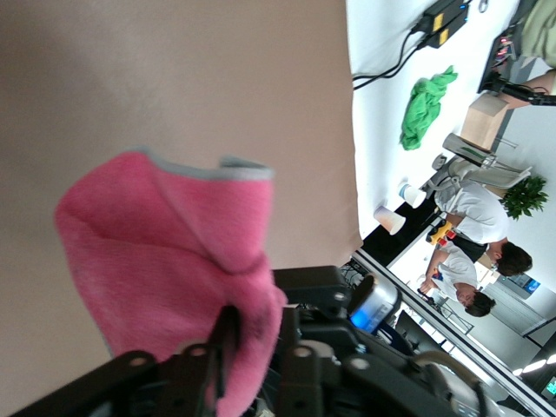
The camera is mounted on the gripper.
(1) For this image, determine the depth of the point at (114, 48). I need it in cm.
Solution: 37.1 cm
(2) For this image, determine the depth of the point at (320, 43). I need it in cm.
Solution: 56.3 cm
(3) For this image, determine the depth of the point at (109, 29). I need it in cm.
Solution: 35.8 cm
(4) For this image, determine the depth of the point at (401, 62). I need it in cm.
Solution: 74.6 cm
